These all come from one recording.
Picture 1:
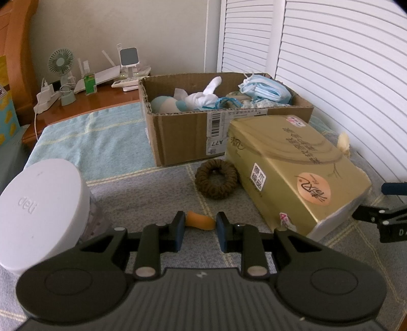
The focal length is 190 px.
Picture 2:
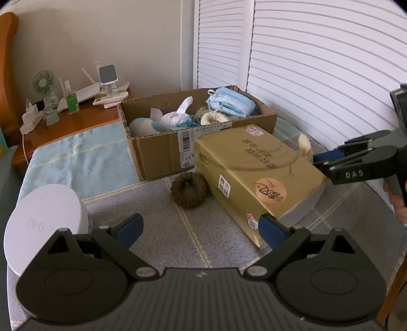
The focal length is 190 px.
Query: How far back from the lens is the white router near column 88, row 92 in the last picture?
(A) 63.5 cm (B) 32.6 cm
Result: A
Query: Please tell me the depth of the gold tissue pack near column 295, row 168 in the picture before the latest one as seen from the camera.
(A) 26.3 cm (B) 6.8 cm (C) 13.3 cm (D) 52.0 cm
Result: C
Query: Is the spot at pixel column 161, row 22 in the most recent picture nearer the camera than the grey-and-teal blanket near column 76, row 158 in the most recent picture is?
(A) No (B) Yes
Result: A
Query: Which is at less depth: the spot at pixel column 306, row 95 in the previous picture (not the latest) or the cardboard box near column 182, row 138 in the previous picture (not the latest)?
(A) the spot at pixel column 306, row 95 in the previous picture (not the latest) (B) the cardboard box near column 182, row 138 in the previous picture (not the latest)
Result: B
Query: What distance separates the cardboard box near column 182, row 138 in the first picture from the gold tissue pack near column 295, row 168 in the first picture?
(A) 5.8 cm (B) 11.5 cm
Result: B
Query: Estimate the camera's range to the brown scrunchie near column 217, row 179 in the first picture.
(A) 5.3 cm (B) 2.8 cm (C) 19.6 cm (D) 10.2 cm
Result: C
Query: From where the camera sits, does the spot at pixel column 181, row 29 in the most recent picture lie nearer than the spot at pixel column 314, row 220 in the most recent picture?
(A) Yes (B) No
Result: B
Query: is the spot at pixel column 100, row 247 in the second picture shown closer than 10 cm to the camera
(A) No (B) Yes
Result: B
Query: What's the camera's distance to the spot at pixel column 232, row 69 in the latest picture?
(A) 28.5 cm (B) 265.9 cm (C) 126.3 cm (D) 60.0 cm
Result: D
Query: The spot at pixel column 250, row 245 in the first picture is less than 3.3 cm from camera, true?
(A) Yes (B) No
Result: B
